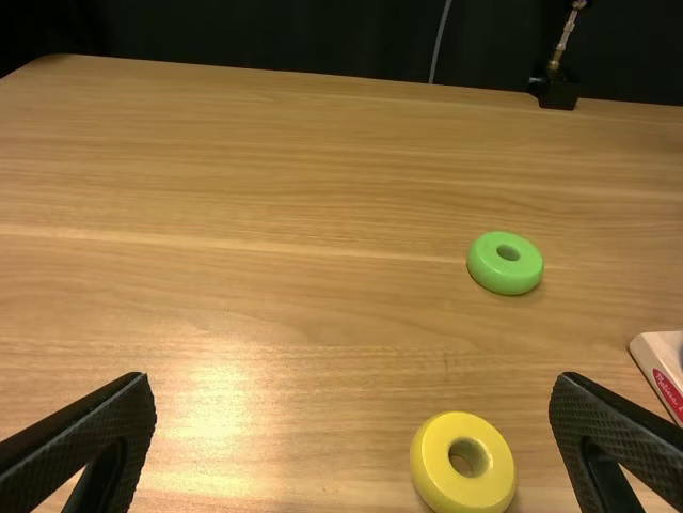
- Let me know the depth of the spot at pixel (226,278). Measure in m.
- It's 0.285 m away.
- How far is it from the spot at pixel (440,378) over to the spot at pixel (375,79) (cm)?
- Close to 45.2 cm.
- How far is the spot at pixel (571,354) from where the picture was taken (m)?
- I'd say 0.259 m.
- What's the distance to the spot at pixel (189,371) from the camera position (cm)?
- About 23.2 cm.
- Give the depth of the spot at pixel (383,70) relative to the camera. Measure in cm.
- It's roughly 60.8 cm from the lens.
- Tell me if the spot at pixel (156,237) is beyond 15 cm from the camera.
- yep
